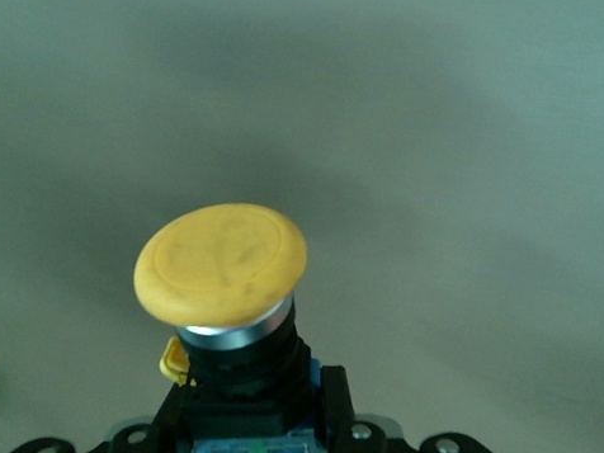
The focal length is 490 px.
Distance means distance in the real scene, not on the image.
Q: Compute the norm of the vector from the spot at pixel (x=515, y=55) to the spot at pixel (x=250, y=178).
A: About 153 mm.
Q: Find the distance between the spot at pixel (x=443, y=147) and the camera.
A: About 251 mm.
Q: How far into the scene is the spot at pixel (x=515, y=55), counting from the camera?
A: About 227 mm.
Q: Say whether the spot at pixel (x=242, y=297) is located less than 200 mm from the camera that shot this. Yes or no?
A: Yes.
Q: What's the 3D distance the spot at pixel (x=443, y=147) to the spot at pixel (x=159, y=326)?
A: About 228 mm.
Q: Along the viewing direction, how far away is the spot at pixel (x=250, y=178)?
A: About 289 mm.
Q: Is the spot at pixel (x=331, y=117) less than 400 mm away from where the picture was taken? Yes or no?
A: Yes.
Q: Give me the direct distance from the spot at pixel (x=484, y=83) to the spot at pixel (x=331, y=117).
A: About 78 mm.
